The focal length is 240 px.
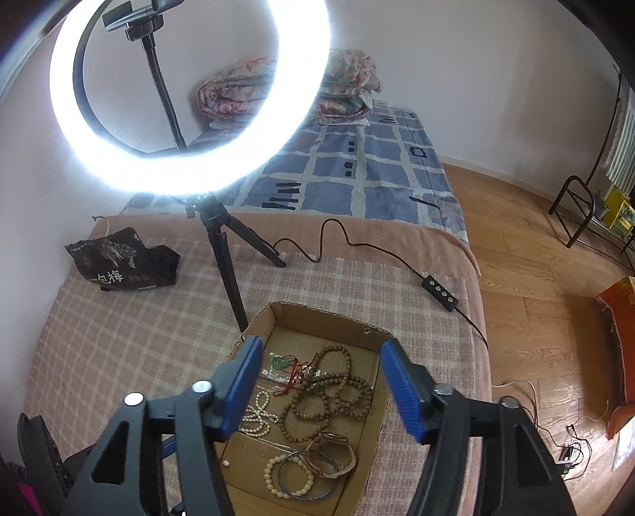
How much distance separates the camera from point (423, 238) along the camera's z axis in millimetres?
448

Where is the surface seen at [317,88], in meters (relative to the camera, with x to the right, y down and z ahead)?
(-0.001, -0.123, 0.125)

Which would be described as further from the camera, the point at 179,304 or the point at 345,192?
the point at 345,192

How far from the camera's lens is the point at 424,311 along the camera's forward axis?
35.5 cm

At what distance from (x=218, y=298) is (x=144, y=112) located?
2.592 feet

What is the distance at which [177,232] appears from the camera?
0.476 meters

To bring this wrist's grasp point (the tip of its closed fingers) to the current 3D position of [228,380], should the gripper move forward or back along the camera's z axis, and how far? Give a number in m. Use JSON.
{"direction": "back", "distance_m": 0.049}

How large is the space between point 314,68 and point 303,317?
0.273 m

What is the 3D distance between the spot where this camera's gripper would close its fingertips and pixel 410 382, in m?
0.057

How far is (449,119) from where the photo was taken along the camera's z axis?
108.3cm

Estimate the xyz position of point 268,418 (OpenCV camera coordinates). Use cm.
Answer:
(-6.5, 18.0, 26.6)

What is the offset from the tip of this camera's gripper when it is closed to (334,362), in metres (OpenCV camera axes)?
(0.019, 0.079, 0.180)

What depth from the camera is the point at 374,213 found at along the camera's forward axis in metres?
0.511

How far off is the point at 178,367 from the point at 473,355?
447mm

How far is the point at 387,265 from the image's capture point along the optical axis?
0.410m

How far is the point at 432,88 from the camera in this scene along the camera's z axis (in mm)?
960

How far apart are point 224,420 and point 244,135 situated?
185 mm

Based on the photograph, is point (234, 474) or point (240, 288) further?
point (240, 288)

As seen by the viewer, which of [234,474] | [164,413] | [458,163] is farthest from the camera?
[458,163]

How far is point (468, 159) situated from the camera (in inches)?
49.45

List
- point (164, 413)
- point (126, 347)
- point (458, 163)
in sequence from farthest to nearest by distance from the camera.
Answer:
1. point (458, 163)
2. point (126, 347)
3. point (164, 413)

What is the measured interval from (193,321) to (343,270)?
0.263 metres

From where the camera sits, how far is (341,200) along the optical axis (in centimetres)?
54.2

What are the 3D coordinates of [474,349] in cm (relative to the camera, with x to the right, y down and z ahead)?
(23.8, 11.4, 30.9)

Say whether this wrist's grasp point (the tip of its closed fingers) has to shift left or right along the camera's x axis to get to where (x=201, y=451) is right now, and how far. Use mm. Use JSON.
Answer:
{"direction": "left", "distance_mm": 33}

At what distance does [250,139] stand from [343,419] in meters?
0.314

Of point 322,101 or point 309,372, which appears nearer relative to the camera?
point 309,372
